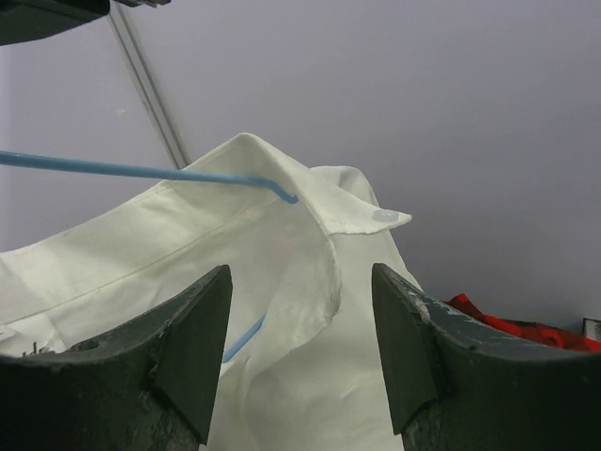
Query: distance from camera to the spot at (320, 84)?
Result: 0.564 m.
Query: distance from camera to the spot at (426, 375)?
Result: 0.080 m.
Query: distance from camera to the spot at (553, 121)?
Result: 0.435 m.
Query: distance from camera to the spot at (562, 251)?
Result: 0.509 m.
Query: distance from camera to the spot at (555, 160)?
Result: 0.455 m.
Query: distance from camera to the spot at (546, 147)?
Result: 0.453 m.
Query: In this picture, how far from the camera is the spot at (117, 41)?
Result: 0.687 m.
